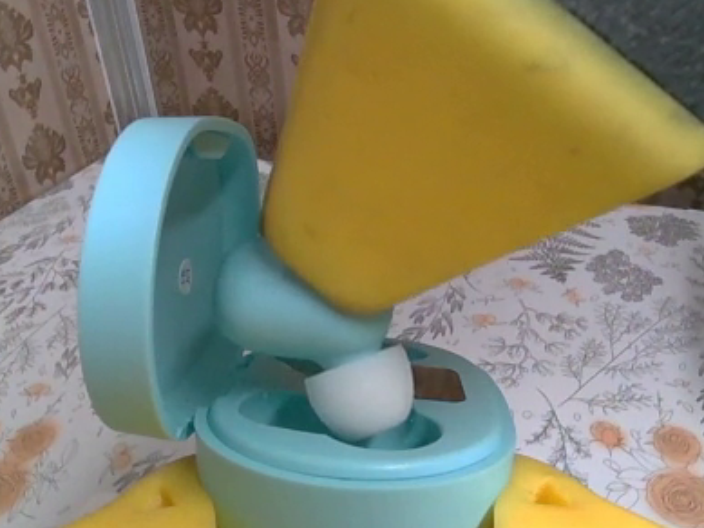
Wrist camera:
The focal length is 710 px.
How far would I have to move to get from the teal charging case at (x=353, y=507) to the teal earbud at (x=285, y=320) in a straight line? Reply in plain English.

21 mm or so.

Is point (x=113, y=131) or the teal charging case at (x=353, y=507) the nearer one? Reply in plain English.

The teal charging case at (x=353, y=507) is nearer the lens.

In terms of distance to the camera, which is greater: the teal earbud at (x=285, y=320) or point (x=688, y=40)? Reply in plain English.

That's the teal earbud at (x=285, y=320).

